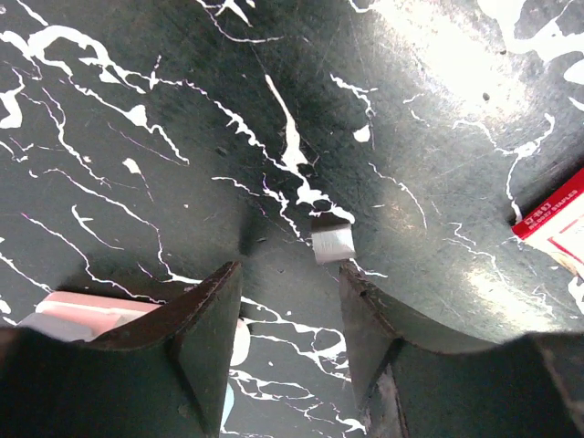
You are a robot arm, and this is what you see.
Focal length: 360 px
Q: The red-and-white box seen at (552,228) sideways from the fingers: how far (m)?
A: 0.096 right
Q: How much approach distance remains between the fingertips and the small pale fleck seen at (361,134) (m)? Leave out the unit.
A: 0.025
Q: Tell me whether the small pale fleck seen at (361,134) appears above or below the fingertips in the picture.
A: above
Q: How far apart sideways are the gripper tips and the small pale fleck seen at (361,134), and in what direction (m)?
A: 0.026 right
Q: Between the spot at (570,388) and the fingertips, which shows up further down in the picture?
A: the spot at (570,388)
